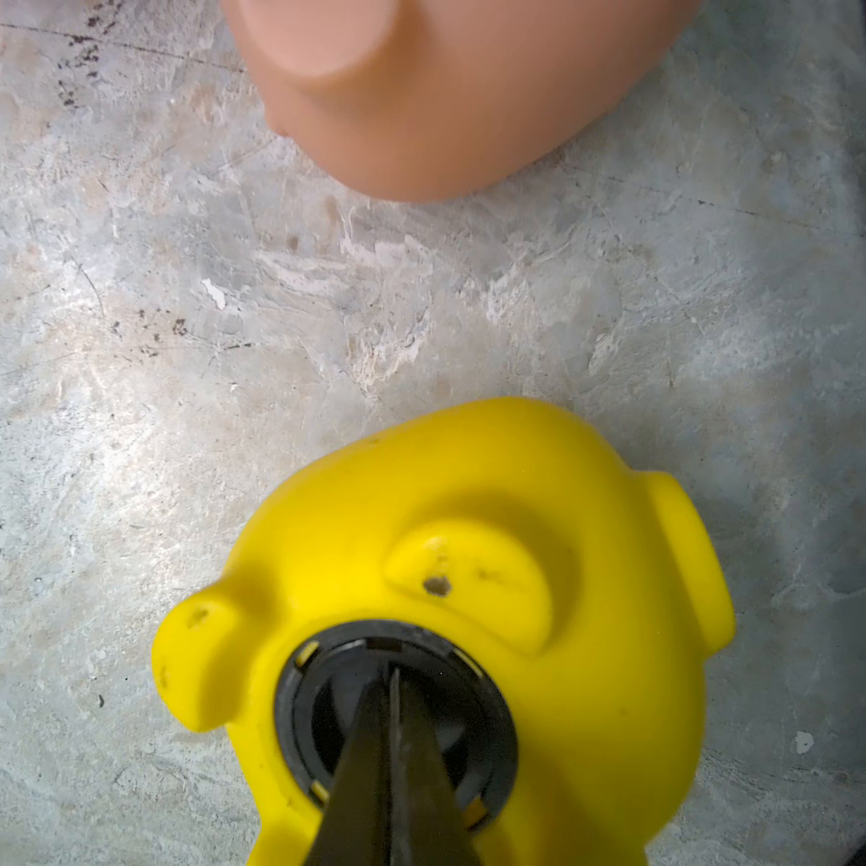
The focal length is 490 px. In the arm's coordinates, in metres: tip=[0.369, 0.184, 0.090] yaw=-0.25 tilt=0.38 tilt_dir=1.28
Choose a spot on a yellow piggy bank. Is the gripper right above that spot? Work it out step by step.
Yellow piggy bank: at (463, 488)
Where the gripper would land: (379, 546)
Offset right in the image ≈ 0.015 m
Offset up in the image ≈ 0.040 m
Image right, in the arm's axes = (cos(yaw), sin(yaw)) = (cos(-0.25), sin(-0.25)) = (0.969, -0.247)
Image up, in the arm's axes = (-sin(yaw), cos(yaw)) = (0.247, 0.969)
Move = offset right * image right + offset up * image up = 0.015 * (0.969, -0.247) + 0.040 * (0.247, 0.969) = (0.024, 0.035) m
Target = tip + move = (0.369, 0.184) + (0.024, 0.035) = (0.393, 0.219) m
Length of the move = sqrt(0.024^2 + 0.035^2) = 0.042 m
Lined up (within 0.02 m)? 0.042 >= 0.02, so no
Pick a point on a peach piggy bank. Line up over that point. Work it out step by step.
Peach piggy bank: at (442, 98)
Where the gripper would land: (379, 546)
Offset right in the image ≈ 0.011 m
Offset up in the image ≈ 0.111 m
Image right, in the arm's axes = (cos(yaw), sin(yaw)) = (cos(-0.25), sin(-0.25)) = (0.969, -0.247)
Image up, in the arm's axes = (-sin(yaw), cos(yaw)) = (0.247, 0.969)
Move = offset right * image right + offset up * image up = 0.011 * (0.969, -0.247) + 0.111 * (0.247, 0.969) = (0.038, 0.105) m
Target = tip + move = (0.369, 0.184) + (0.038, 0.105) = (0.407, 0.289) m
Length of the move = sqrt(0.038^2 + 0.105^2) = 0.112 m
Lined up already (within 0.02 m)? 0.112 >= 0.02, so no
